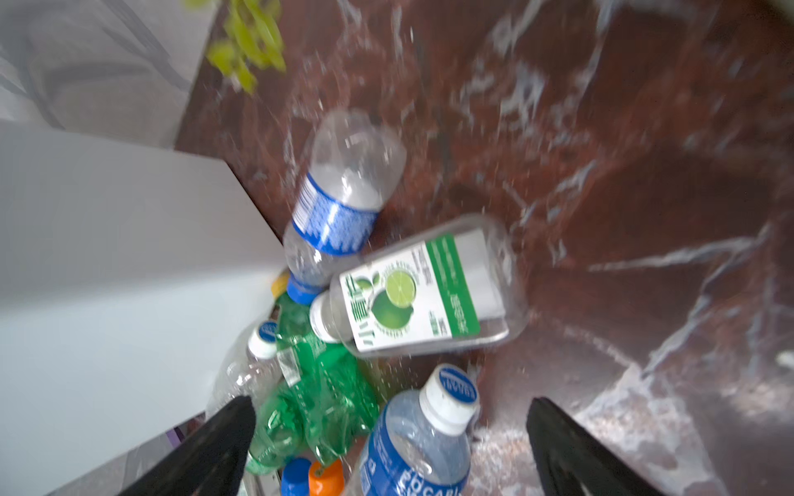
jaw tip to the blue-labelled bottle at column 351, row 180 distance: 12.8 cm
